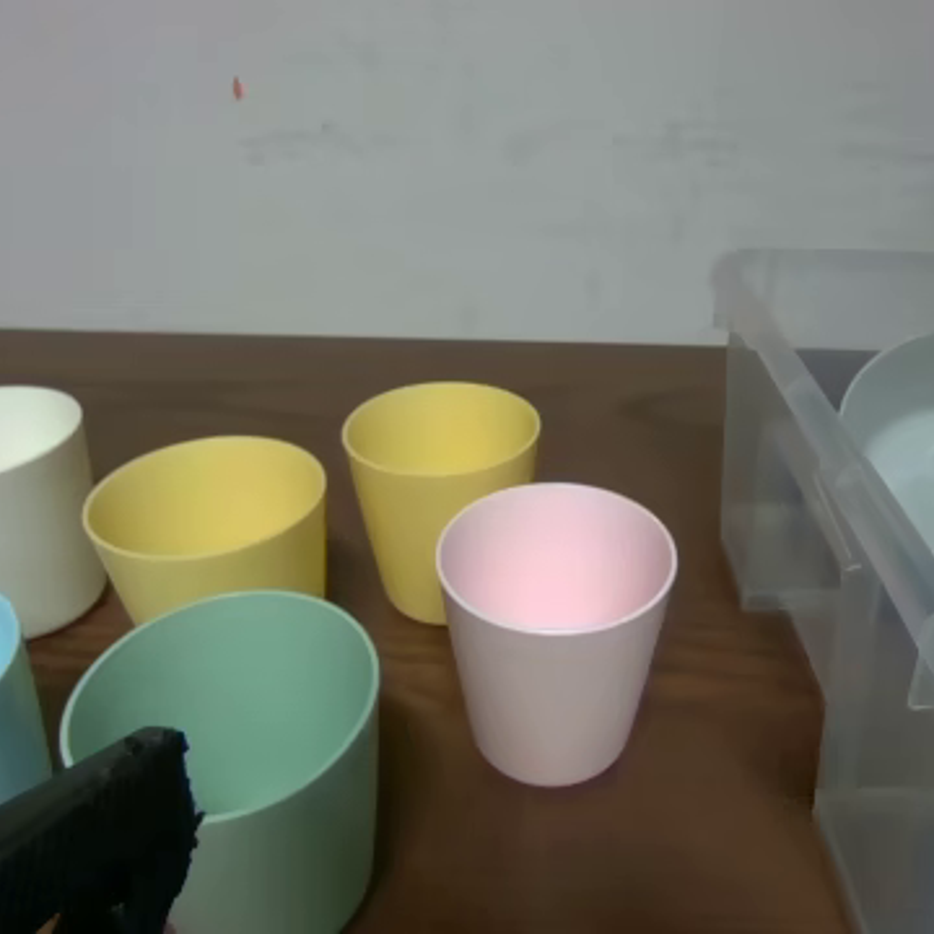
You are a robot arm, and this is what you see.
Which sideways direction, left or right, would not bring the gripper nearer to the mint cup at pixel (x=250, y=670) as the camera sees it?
Right.

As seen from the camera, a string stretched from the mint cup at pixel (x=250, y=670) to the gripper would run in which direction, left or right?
Right.

